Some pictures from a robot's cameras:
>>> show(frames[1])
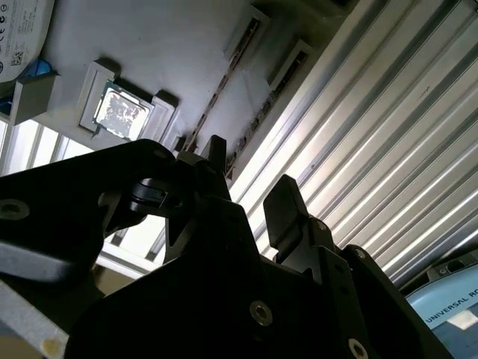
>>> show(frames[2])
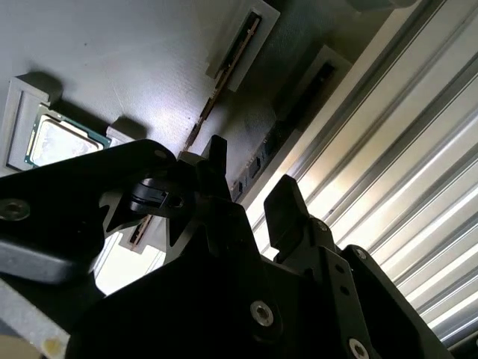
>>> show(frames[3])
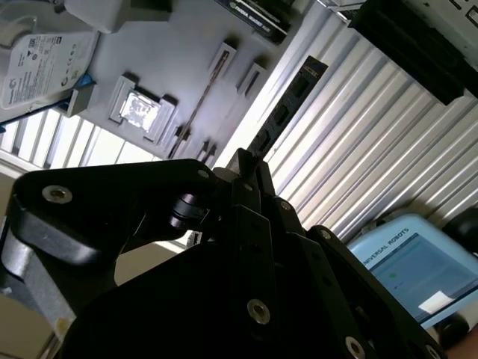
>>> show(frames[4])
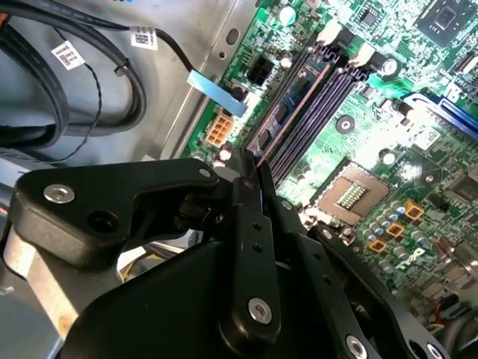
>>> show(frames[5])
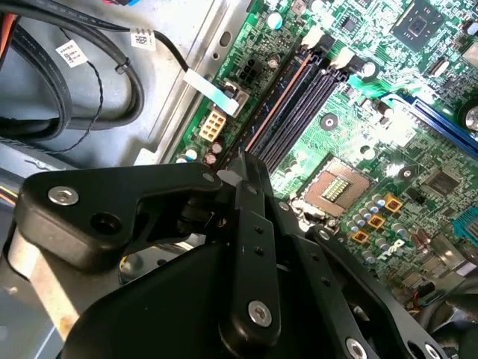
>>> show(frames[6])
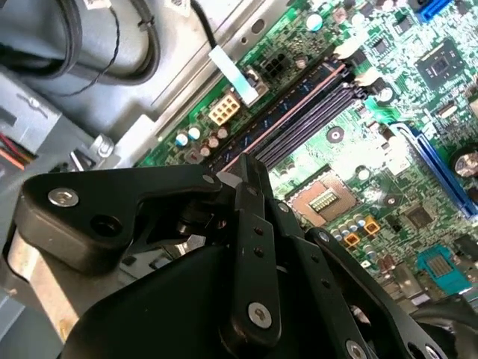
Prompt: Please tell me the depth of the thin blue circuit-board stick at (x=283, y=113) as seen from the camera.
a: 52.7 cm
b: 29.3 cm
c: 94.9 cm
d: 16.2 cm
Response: d

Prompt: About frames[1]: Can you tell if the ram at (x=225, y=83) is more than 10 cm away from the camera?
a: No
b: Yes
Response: b

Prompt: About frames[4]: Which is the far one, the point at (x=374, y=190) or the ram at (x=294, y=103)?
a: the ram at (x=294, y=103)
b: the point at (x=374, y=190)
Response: b

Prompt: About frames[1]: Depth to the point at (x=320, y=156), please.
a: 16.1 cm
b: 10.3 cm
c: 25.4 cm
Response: c

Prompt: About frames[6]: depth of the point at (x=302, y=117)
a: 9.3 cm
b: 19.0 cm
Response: b

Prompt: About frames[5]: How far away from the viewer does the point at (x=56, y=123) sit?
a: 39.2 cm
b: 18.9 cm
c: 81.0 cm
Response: b

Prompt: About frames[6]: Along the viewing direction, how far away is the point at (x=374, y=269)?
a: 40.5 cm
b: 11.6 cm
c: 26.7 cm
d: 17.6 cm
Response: c

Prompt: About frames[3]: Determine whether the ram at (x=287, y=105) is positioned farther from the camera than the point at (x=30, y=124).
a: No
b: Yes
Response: a

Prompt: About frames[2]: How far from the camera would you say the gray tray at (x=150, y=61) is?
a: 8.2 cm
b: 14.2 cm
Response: b

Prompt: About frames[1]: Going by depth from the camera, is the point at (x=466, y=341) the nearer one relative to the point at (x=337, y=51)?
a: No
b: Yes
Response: a

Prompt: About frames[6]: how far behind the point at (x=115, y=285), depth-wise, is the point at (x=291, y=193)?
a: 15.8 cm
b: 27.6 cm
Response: a

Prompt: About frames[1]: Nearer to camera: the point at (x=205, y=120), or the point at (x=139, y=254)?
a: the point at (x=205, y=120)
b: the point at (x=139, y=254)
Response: a

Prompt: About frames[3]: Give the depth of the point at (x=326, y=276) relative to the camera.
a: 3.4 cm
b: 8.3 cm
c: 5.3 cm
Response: b

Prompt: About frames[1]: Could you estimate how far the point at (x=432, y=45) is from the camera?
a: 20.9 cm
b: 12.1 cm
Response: a

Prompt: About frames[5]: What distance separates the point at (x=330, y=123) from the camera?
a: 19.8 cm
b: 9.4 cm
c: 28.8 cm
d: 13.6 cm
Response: a

